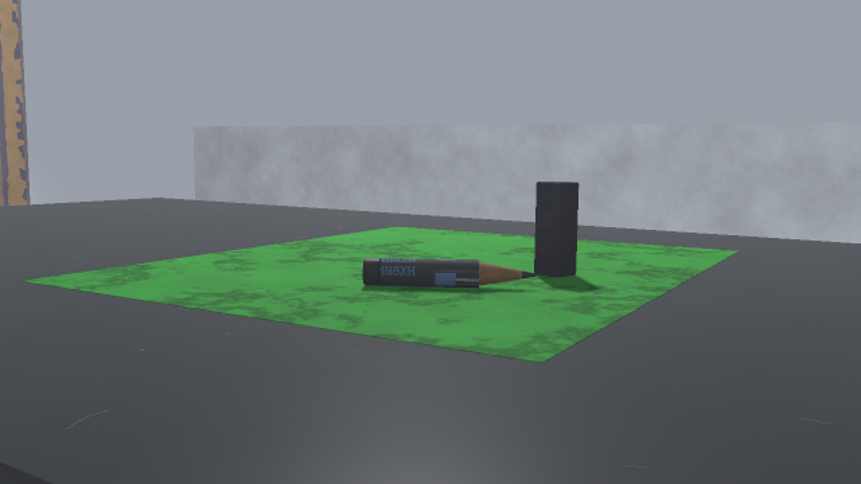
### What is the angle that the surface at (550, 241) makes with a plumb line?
0 degrees

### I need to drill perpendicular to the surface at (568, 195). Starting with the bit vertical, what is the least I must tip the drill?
90 degrees

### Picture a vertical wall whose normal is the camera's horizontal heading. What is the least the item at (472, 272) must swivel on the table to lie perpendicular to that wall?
87 degrees

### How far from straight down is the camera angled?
83 degrees

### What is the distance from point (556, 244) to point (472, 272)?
8 cm

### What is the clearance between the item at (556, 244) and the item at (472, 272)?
4 cm

